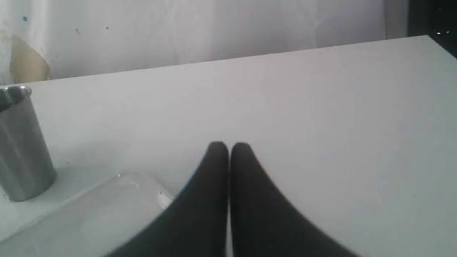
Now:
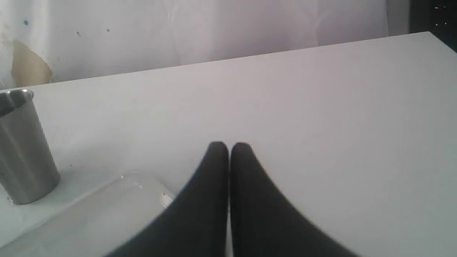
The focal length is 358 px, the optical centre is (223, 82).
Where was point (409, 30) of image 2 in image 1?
[407, 33]
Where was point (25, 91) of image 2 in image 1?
[22, 87]
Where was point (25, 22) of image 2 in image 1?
[24, 19]
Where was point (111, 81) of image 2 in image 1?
[109, 79]
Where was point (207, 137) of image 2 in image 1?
[205, 137]
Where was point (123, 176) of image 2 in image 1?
[120, 175]
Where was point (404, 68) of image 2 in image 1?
[402, 71]
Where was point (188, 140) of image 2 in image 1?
[186, 140]
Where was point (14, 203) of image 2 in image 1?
[10, 200]
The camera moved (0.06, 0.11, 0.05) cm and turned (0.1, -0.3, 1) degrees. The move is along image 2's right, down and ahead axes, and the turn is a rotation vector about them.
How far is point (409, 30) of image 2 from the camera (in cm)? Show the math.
In image 1: (407, 33)
Lens distortion: small
Corrected for the turn = (407, 33) rotated by (-0.1, 0.3, -1) degrees = (408, 30)
Shift in x = 408 - 409 = -1 px, too small to triangulate
Depth ≈ 78.4 cm
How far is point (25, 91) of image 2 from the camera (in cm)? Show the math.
In image 1: (22, 87)
Lens distortion: small
Corrected for the turn = (22, 87) rotated by (-0.1, 0.3, -1) degrees = (25, 91)
Shift in x = 25 - 25 = 0 px, too small to triangulate
Depth ≈ 45.6 cm
